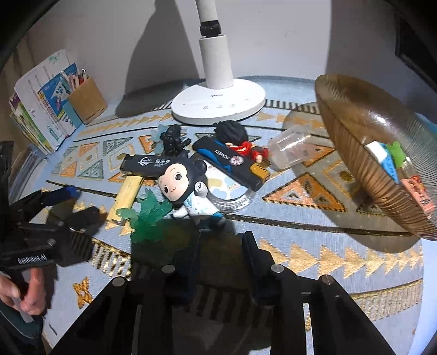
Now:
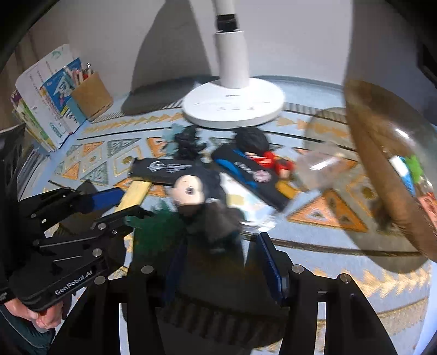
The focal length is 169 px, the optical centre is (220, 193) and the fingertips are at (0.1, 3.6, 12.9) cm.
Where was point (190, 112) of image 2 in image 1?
[177, 112]
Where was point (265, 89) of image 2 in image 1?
[247, 88]
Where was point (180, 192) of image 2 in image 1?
[169, 178]
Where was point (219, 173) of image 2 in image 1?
[201, 162]
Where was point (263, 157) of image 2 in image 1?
[241, 146]
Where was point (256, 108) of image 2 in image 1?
[237, 105]
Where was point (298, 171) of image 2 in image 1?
[272, 155]
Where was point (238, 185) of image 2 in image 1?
[216, 170]
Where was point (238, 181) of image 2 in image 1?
[216, 166]
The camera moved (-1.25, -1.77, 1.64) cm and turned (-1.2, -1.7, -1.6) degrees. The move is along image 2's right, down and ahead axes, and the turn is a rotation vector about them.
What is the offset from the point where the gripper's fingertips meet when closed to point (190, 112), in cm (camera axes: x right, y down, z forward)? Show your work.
In image 1: (177, 112)
Lens distortion: too large to triangulate
Estimated depth: about 21.0 cm
Right of the camera: about -4.1 cm
Down from the camera: about -11.1 cm
From the fingertips = (right, down, depth) - fingertips = (-4.1, -11.1, 21.0) - (0.1, 3.6, 12.9) = (-4.2, -14.7, 8.1) cm
Is that point where the fingertips would close? no
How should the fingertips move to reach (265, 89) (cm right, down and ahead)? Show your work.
In image 1: (247, 88)
Lens distortion: too large to triangulate
Estimated depth: about 21.9 cm
Right of the camera: about 7.0 cm
Down from the camera: about -16.1 cm
From the fingertips = (right, down, depth) - fingertips = (7.0, -16.1, 21.9) - (0.1, 3.6, 12.9) = (6.9, -19.7, 9.0) cm
Is that point where the fingertips would close? no
